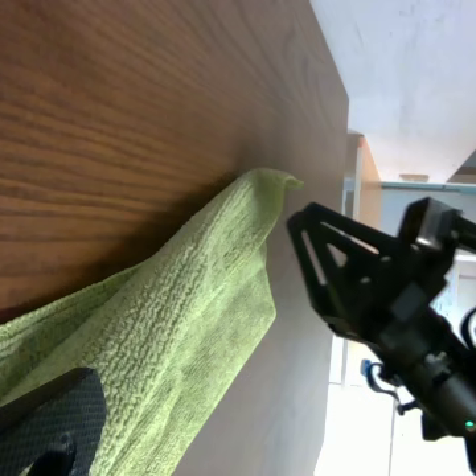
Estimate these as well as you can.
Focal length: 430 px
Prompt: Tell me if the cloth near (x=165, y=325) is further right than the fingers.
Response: no

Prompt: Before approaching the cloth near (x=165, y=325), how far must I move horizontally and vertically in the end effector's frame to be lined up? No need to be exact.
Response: It's 0.06 m left and 0.05 m down.

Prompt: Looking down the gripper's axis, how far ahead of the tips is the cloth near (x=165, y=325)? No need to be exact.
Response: Something like 0.09 m.

